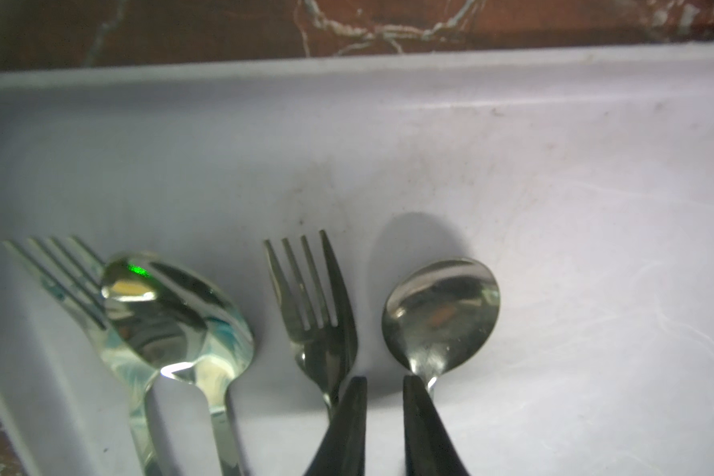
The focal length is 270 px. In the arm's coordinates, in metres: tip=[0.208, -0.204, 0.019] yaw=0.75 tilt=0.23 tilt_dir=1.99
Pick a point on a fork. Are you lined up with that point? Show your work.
Fork: at (322, 346)
Going straight down, the gripper lands at: (383, 377)
Offset right in the image: about -0.021 m
Offset up in the image: about 0.016 m
Image right, in the arm's axes = (cos(yaw), sin(yaw)) = (cos(0.75), sin(0.75)) = (0.732, 0.682)
Image up, in the arm's axes = (-sin(yaw), cos(yaw)) = (-0.682, 0.732)
Move = offset right * image right + offset up * image up = -0.021 * (0.732, 0.682) + 0.016 * (-0.682, 0.732) = (-0.026, -0.003) m
Goal = tip + move = (0.208, -0.204) + (-0.026, -0.003) = (0.182, -0.207) m
Length of the move = sqrt((-0.026)^2 + (-0.003)^2) = 0.026 m
Lined up (within 0.02 m)? 0.026 >= 0.02, so no
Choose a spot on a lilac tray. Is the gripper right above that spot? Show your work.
Lilac tray: at (541, 161)
Going straight down, the gripper lands at: (383, 377)
Offset right in the image: about 0.048 m
Offset up in the image: about 0.072 m
Image right, in the arm's axes = (cos(yaw), sin(yaw)) = (cos(0.75), sin(0.75)) = (0.732, 0.682)
Image up, in the arm's axes = (-sin(yaw), cos(yaw)) = (-0.682, 0.732)
Move = offset right * image right + offset up * image up = 0.048 * (0.732, 0.682) + 0.072 * (-0.682, 0.732) = (-0.014, 0.085) m
Goal = tip + move = (0.208, -0.204) + (-0.014, 0.085) = (0.194, -0.119) m
Length of the move = sqrt((-0.014)^2 + 0.085^2) = 0.086 m
Lined up (within 0.02 m)? 0.086 >= 0.02, so no
